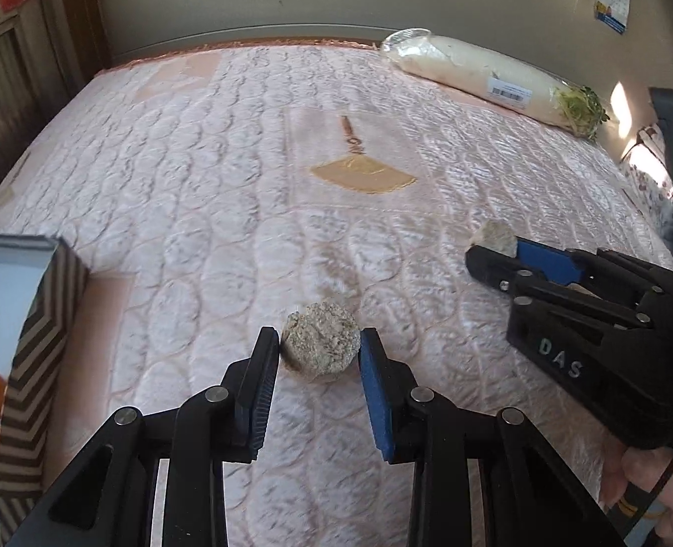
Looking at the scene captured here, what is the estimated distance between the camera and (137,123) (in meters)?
0.237

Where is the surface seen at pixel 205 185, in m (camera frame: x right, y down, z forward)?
(-0.090, -0.060, 0.191)

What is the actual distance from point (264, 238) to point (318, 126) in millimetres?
128

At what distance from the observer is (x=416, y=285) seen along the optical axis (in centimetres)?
16.5

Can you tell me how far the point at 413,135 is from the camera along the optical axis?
24.8 cm

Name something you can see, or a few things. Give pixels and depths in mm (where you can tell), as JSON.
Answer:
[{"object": "striped box", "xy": [41, 338]}, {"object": "pink quilted bed cover", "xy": [201, 178], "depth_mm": 195}]

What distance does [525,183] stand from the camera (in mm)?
233

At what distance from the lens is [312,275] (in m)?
0.162

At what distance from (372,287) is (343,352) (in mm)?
54

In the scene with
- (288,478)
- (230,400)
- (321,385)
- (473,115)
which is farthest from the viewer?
(473,115)

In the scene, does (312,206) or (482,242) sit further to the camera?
(312,206)

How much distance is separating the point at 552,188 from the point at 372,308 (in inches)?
8.96

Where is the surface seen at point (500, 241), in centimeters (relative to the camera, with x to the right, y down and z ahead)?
(9.8, -1.8, 16.4)

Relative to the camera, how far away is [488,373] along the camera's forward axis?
0.140 meters

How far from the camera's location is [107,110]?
25.6cm

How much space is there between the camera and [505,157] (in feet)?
0.818

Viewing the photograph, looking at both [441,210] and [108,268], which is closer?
[108,268]

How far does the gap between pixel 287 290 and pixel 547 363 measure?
0.405 feet
